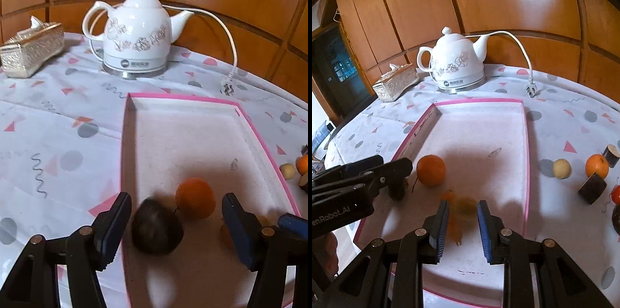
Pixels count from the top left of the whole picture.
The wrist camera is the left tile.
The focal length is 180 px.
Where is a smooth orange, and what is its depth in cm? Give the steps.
Position in the image: (195, 198)
Edges: (175, 202), (215, 195)
Span in pixels = √((215 − 175)² + (202 − 195)²) = 41 px
Actual span ≈ 3.5 cm
Distance from the camera = focal length × actual span / span in pixels = 180 × 3.5 / 41 = 15.4 cm
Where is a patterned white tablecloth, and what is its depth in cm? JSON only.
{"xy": [32, 130], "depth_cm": 20.4}
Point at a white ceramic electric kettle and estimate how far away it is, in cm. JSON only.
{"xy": [138, 31], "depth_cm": 27.5}
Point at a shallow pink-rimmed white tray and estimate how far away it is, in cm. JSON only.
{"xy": [187, 144], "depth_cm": 24.2}
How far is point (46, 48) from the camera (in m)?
0.32
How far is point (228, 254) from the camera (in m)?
0.15
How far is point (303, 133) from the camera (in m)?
0.36
